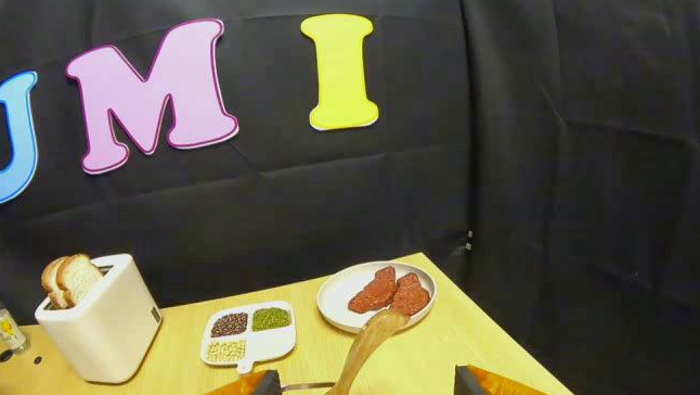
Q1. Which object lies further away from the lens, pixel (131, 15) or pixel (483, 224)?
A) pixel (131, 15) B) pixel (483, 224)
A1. B

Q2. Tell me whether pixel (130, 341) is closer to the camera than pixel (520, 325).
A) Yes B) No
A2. A

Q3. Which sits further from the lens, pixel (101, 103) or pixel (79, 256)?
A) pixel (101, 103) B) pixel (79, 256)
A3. A

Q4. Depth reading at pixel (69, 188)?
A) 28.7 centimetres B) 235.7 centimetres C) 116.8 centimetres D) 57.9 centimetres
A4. D

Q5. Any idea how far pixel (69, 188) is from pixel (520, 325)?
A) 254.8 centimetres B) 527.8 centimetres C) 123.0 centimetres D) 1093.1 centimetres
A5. C

